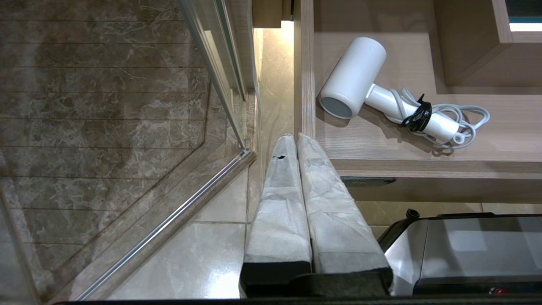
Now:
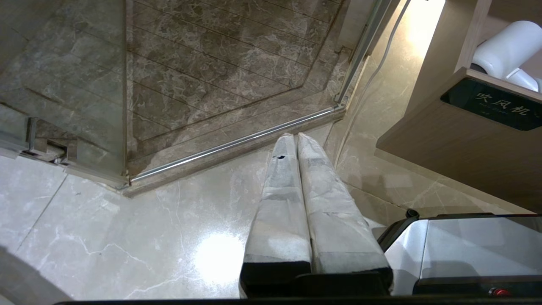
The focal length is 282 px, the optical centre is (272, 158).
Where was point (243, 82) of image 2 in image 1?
[143, 163]
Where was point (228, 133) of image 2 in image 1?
[145, 224]
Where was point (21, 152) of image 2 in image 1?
out of view
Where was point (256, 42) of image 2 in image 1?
[141, 115]
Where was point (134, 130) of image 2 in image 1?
[43, 262]
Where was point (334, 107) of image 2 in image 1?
[241, 155]
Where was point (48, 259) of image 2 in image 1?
out of view
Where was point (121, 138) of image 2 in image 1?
[26, 281]
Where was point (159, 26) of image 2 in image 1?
[31, 135]
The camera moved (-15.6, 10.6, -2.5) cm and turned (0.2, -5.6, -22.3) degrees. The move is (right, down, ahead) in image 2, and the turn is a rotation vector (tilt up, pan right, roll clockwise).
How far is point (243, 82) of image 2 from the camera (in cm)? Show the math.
Match in image 1: (143, 163)
Lens distortion: small
Corrected for the turn = (143, 163) rotated by (-0.2, 5.6, 22.3) degrees = (182, 121)
Disparity in x = 182 − 243 = -61 px
Pixels from centre = 182 − 272 = -90 px
Depth = (focal length × move right − pixels from centre × move ahead) / disparity = (282 × (-15.6) − (-90) × (-2.5)) / (-61) = (-4399.2 − 225) / (-61) = -4624.2 / (-61) = 75.8 cm
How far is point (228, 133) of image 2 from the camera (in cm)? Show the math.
Match in image 1: (145, 224)
Lens distortion: small
Corrected for the turn = (145, 224) rotated by (-0.2, 5.6, 22.3) degrees = (161, 176)
Disparity in x = 161 − 228 = -67 px
Pixels from centre = 161 − 272 = -111 px
Depth = (focal length × move right − pixels from centre × move ahead) / disparity = (282 × (-15.6) − (-111) × (-2.5)) / (-67) = (-4399.2 − 277.5) / (-67) = -4676.7 / (-67) = 69.8 cm
